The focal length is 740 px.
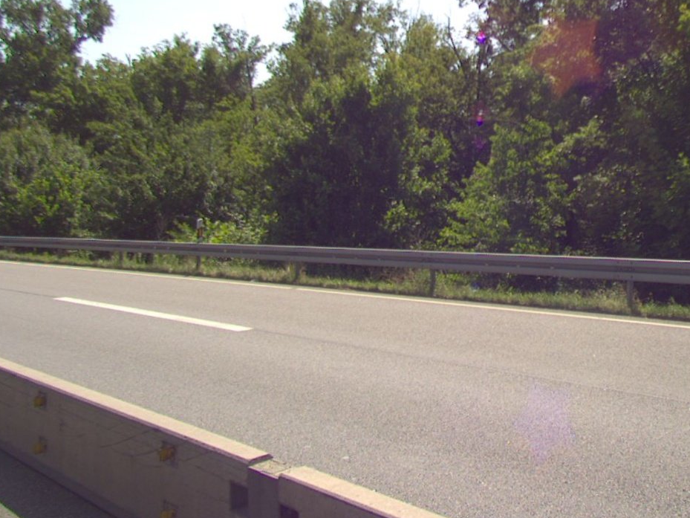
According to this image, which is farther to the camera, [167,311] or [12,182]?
[12,182]

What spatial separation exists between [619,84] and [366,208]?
7454 millimetres

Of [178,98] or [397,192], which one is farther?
[178,98]

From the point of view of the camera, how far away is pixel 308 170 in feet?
68.8

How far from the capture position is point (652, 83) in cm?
1782

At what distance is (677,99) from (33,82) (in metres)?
52.9

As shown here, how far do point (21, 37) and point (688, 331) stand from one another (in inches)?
2335

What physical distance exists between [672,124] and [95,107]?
134 ft

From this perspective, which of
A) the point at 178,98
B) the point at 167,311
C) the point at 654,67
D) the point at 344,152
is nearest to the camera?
the point at 167,311

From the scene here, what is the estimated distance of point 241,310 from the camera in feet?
39.7

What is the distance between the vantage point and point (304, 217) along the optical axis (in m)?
20.6

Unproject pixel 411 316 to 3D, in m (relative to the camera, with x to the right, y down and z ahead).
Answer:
(0.97, 0.80, 10.62)

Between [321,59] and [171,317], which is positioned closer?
[171,317]

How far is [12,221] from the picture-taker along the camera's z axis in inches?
1343

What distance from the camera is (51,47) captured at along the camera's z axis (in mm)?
62248

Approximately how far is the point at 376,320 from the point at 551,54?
28.1 ft

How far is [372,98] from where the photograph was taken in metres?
21.1

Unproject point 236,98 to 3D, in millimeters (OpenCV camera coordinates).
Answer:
(-5664, -8400, 40744)

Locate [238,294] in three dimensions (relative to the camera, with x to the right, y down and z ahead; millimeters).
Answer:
(-1947, 636, 14582)

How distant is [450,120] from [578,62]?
41.4ft

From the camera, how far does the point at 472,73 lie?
29235 millimetres

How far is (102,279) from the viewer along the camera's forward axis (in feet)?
63.3

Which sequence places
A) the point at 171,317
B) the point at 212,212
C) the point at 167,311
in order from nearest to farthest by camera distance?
the point at 171,317
the point at 167,311
the point at 212,212
